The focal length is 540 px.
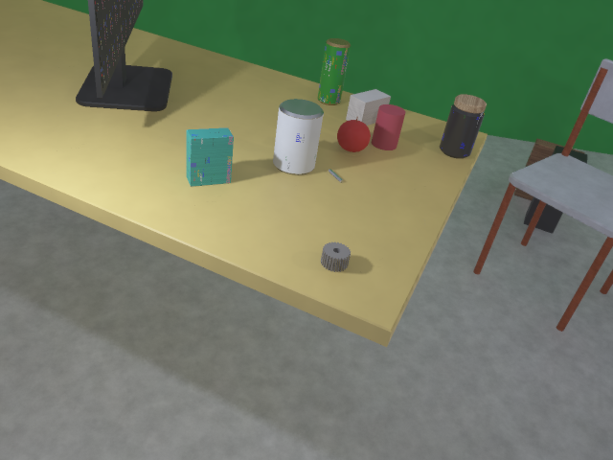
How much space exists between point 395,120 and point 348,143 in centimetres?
10.4

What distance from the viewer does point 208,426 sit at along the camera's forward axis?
1.485m

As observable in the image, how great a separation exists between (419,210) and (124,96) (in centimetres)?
62.0

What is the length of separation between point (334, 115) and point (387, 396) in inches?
36.52

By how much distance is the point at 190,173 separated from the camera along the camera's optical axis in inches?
32.82

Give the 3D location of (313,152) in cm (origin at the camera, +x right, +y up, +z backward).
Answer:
(1.2, 13.0, -90.6)

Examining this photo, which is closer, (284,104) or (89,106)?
(284,104)

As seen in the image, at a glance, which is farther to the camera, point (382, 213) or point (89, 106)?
point (89, 106)

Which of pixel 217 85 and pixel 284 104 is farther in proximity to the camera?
pixel 217 85

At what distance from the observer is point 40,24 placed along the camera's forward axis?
1373 millimetres

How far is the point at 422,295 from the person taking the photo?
2065mm

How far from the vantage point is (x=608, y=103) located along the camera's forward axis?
2.011 m

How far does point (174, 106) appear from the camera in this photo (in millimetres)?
1078

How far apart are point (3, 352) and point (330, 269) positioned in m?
1.315

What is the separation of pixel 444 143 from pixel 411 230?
0.998 feet

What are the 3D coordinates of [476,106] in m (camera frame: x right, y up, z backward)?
(0.315, 0.228, -0.994)

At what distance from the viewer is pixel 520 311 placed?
206.5cm

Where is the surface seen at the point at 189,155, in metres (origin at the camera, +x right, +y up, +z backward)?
(-0.180, 0.114, -0.824)

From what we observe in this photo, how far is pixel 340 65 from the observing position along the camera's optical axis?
1.140 meters

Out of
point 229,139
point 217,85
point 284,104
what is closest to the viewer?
point 229,139

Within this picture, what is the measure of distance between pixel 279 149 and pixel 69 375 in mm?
1075

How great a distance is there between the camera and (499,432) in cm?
159.9

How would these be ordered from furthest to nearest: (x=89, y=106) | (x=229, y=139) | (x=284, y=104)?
1. (x=89, y=106)
2. (x=284, y=104)
3. (x=229, y=139)
